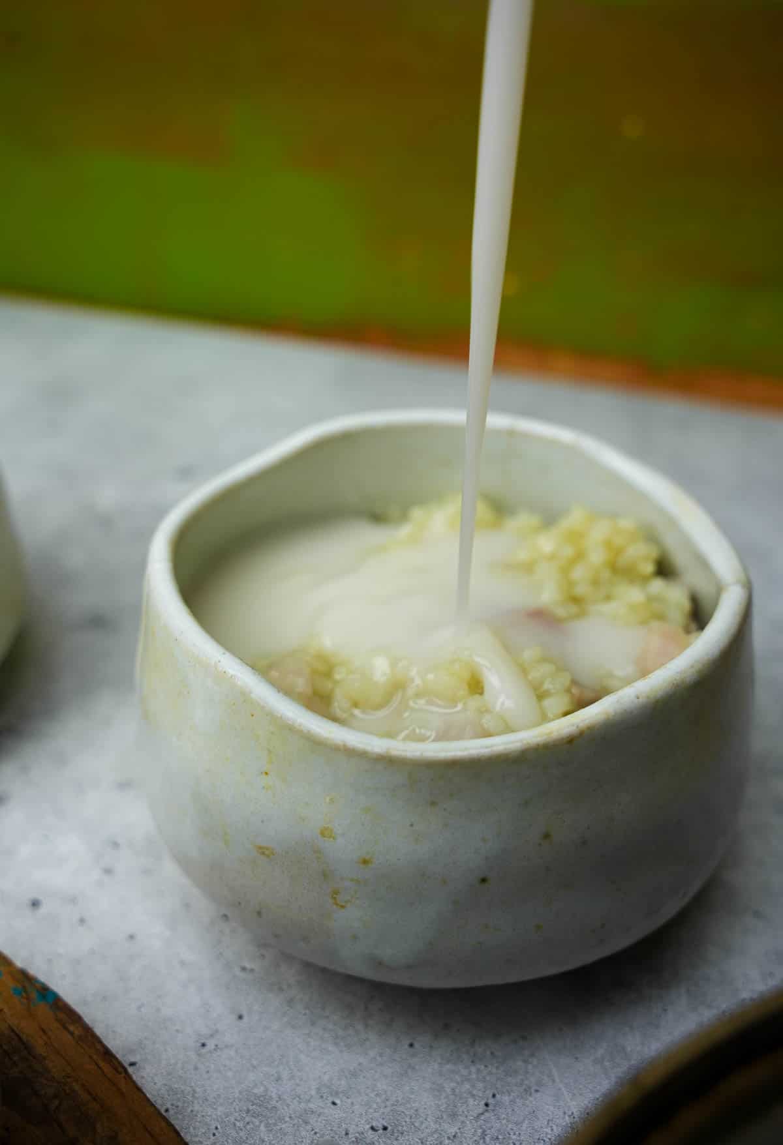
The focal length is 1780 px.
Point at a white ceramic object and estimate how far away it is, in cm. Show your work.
Pixel: (449, 805)
Opposite edges: (138, 677), (743, 787)
Span in the image = sqrt((743 - 138)^2 + (787 - 677)^2) = 615 px
Actual span: about 12.0 cm
Distance = focal length * actual span / span in the image = 1780 * 12.0 / 615 = 34.7 cm
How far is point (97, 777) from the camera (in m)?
0.44
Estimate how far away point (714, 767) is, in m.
0.36
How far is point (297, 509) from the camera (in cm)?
43.8
